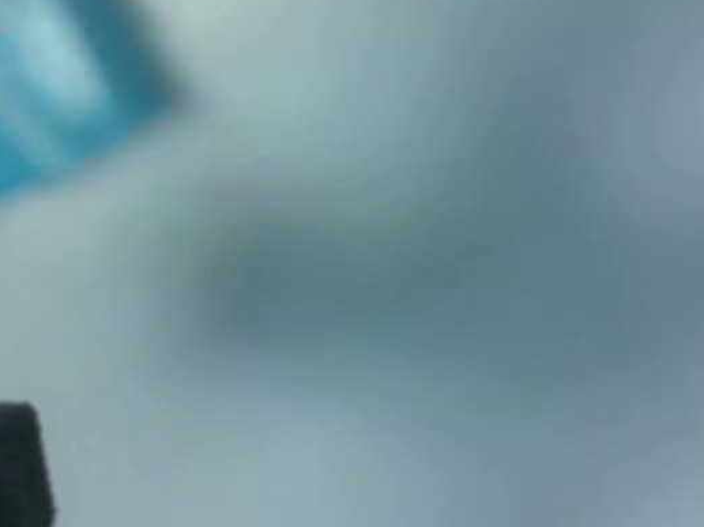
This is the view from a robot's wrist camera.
What distance lies between the blue block seen at (25, 81) and the tips of the gripper? I need it in millimetres.
111 millimetres.

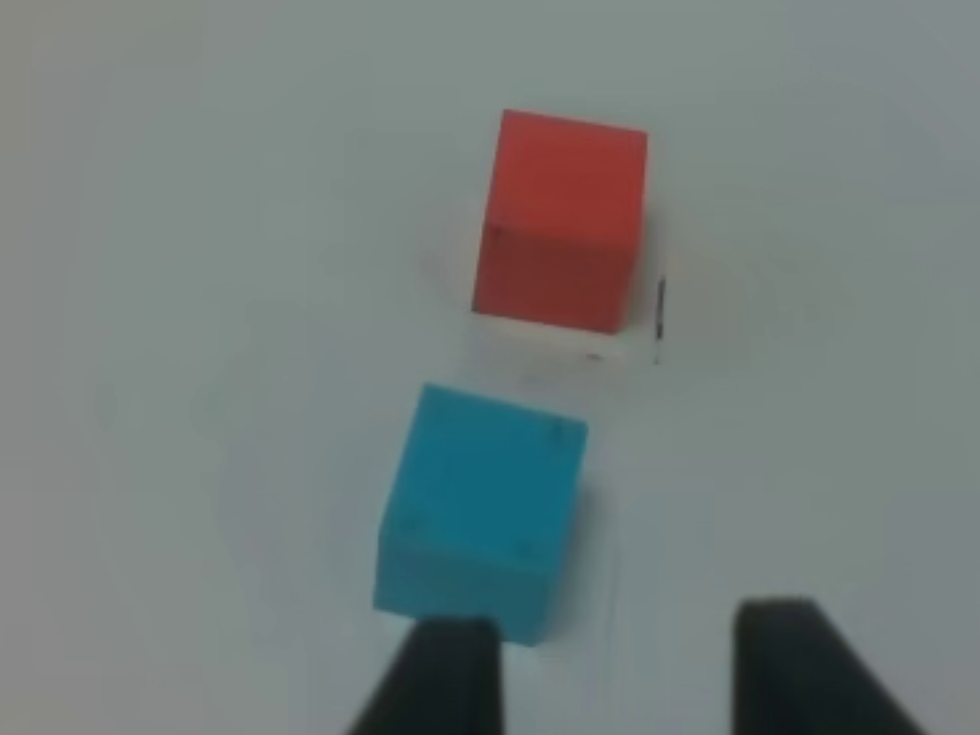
What distance lies between the blue block seen at (483, 509) and the tips of the gripper? I need it in millimetres.
240 millimetres.

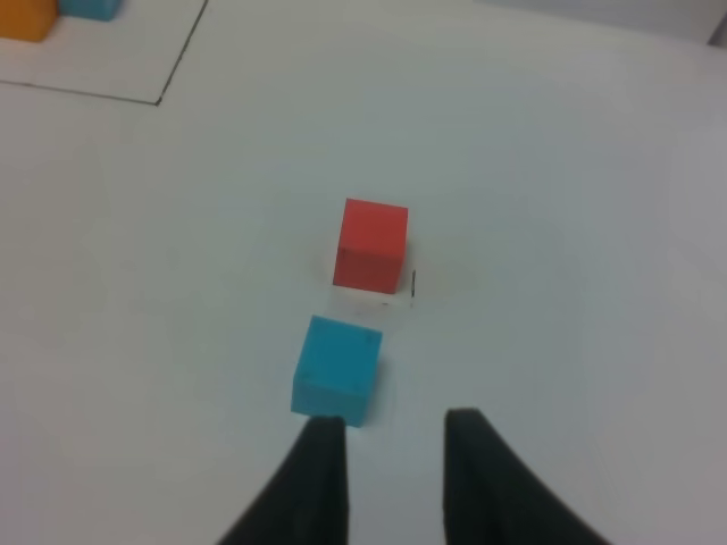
What distance lies between the red block seen at (372, 245) and the tips of the gripper? I need it in millimetres.
289 millimetres.

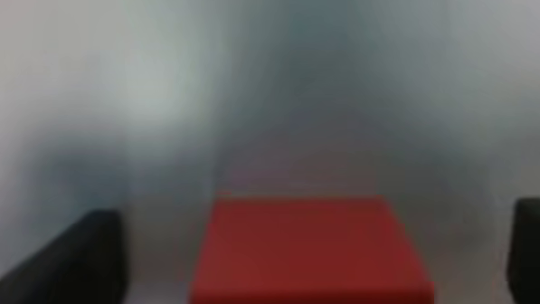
What distance lies between the loose red cube seen at (313, 238) and the tips of the gripper? I need it in millimetres.
18 millimetres.

